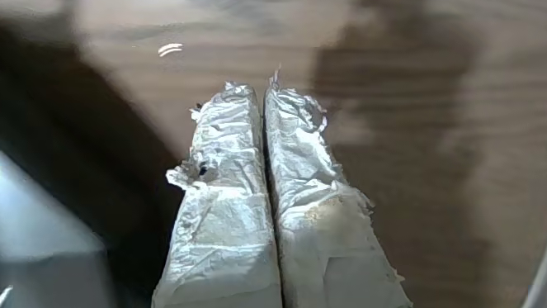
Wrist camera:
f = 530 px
### Please compare point (503, 230) and point (50, 190) and say which is nearer to the camera.
point (50, 190)

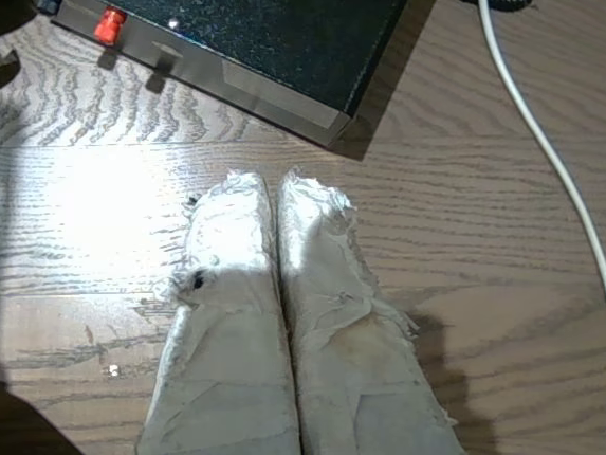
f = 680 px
### Please compare point (348, 108) and point (452, 261) and say which is nearer to the camera.
point (348, 108)

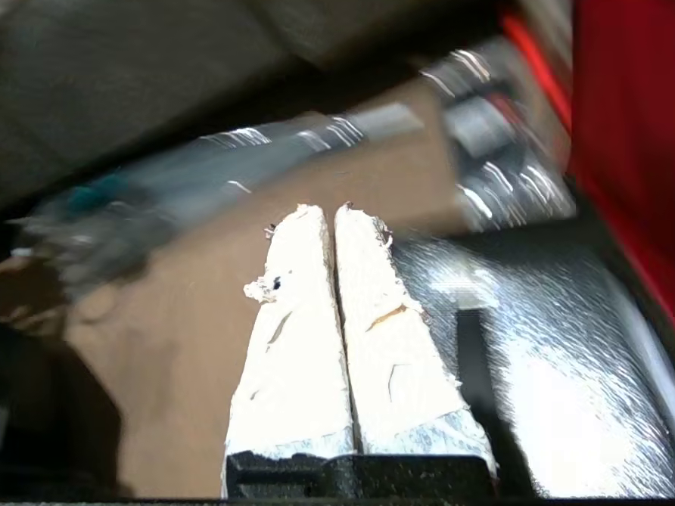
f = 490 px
### Please compare point (213, 142) and point (135, 53) and say which is nearer to the camera.
point (135, 53)

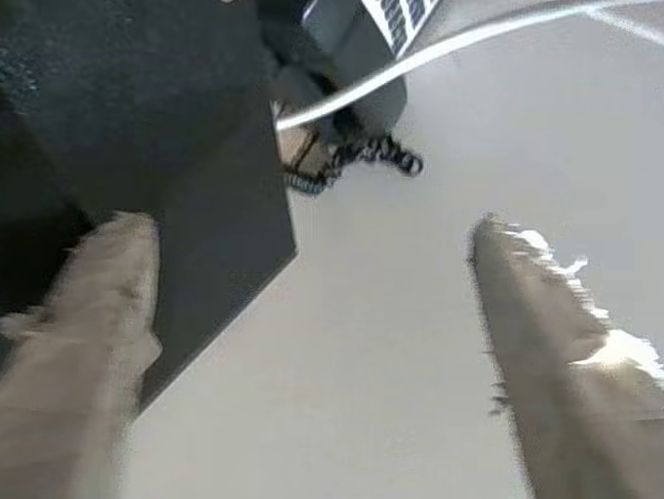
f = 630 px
### Please compare point (63, 17) and point (660, 201) and say which is nearer to the camera.
point (63, 17)

